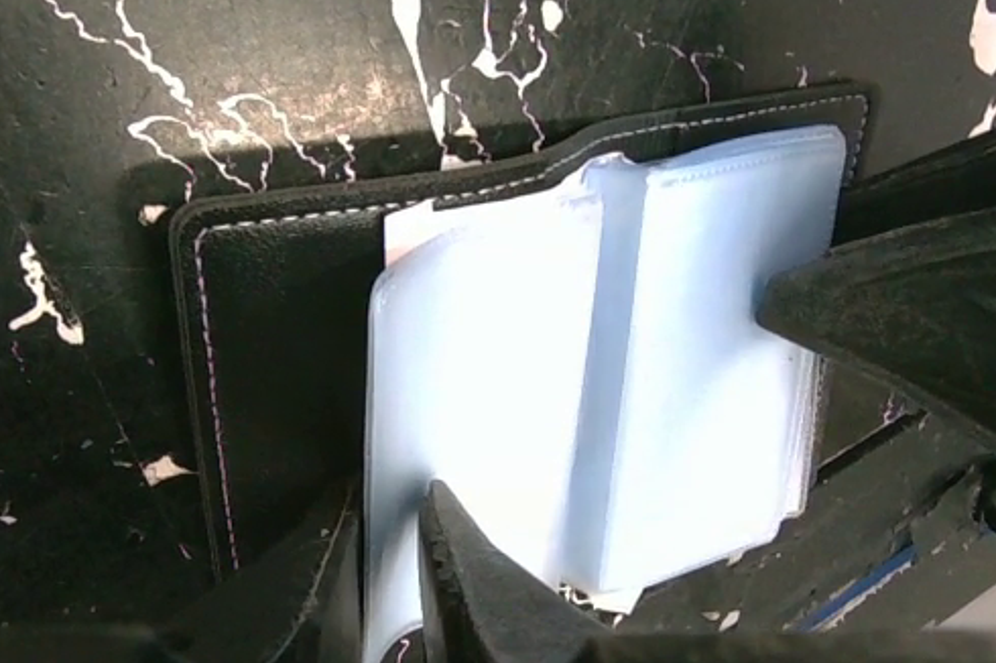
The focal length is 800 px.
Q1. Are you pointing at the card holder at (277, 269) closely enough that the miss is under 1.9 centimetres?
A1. No.

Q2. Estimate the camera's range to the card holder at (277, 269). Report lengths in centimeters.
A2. 12.2 centimetres.

